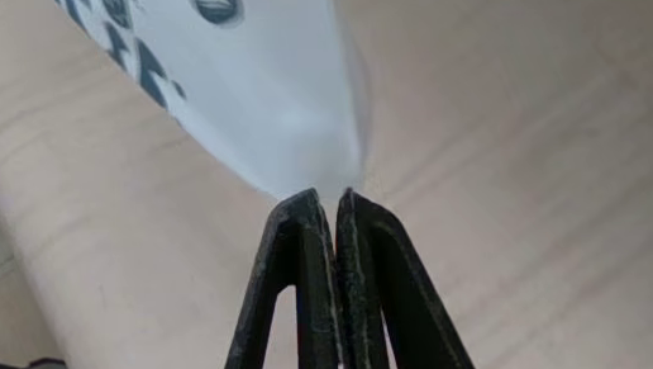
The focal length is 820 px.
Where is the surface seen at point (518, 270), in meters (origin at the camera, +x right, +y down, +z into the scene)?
(0.070, 0.032, 0.305)

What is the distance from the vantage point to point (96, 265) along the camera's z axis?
1.097 ft

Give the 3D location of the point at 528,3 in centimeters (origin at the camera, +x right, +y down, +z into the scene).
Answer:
(8.9, -8.0, 37.6)

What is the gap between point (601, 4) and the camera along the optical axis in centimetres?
36.8

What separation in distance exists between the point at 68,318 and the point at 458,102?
0.608ft

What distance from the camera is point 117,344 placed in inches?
12.27

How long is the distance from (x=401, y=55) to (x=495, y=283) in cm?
11.9

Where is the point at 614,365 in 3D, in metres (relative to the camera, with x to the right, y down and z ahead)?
(0.098, 0.062, 0.282)

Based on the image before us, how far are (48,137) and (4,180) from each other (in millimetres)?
29

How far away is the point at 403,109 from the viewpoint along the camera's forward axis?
35.4 centimetres

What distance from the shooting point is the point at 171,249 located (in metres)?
0.334

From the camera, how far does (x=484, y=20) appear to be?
14.72 inches

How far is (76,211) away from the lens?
35.2 centimetres

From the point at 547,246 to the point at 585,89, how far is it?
0.246 ft

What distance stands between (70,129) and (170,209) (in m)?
0.073

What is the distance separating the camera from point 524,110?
34.4 centimetres

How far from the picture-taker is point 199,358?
0.998ft
